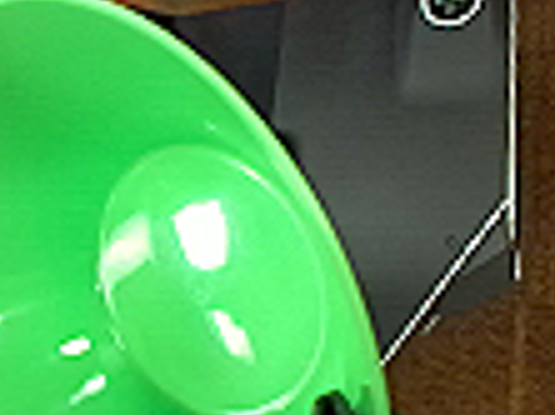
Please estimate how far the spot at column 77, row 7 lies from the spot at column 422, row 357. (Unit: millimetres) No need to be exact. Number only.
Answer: 673
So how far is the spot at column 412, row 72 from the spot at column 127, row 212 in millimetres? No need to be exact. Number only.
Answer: 341
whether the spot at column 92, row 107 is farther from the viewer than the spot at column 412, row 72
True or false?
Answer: False
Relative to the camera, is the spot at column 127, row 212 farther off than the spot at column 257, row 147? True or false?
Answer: True
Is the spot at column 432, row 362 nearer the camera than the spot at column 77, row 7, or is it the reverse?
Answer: spot at column 77, row 7
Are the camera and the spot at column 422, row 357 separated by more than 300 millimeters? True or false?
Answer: True
